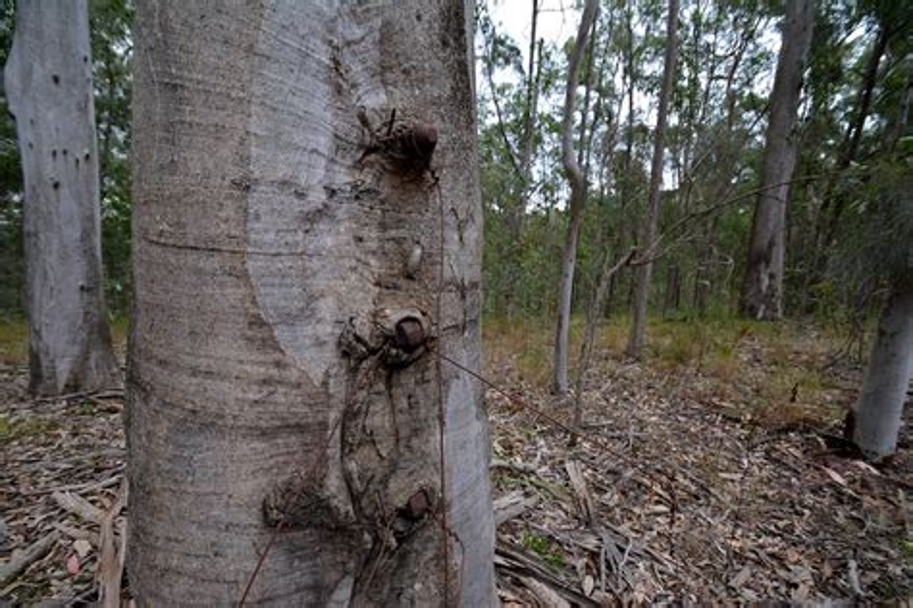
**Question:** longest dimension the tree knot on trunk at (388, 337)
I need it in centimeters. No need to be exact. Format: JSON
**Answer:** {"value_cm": 12}

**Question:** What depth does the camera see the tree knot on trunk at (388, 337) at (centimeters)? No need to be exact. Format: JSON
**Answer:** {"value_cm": 66}

